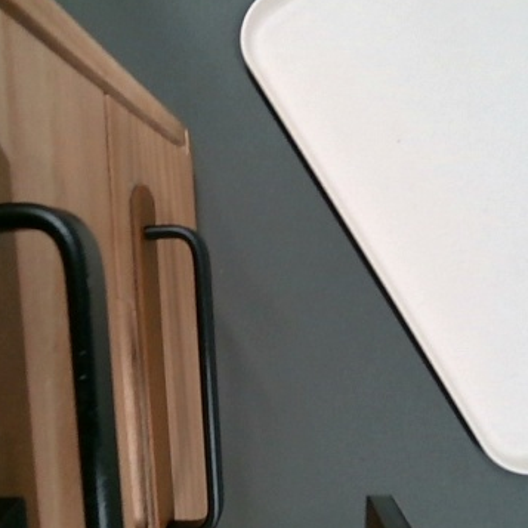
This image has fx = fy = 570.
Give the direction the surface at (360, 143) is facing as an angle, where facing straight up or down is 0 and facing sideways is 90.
1°
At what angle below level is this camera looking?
83°
